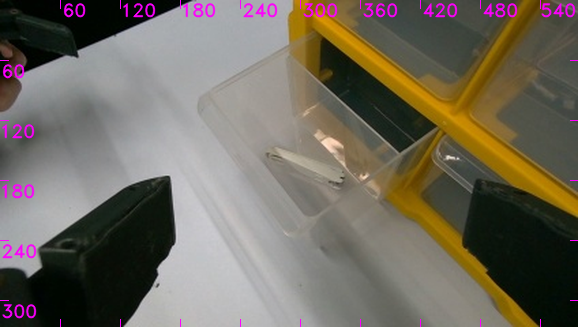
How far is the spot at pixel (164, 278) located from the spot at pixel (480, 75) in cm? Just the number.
26

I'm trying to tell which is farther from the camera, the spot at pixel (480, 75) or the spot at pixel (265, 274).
spot at pixel (265, 274)

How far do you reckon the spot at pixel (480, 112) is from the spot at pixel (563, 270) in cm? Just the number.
11

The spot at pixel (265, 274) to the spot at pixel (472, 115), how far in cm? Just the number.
18

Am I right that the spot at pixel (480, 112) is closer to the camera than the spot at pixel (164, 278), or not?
yep

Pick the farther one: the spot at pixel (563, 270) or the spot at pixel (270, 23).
spot at pixel (270, 23)

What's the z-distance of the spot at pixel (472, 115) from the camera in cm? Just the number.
16

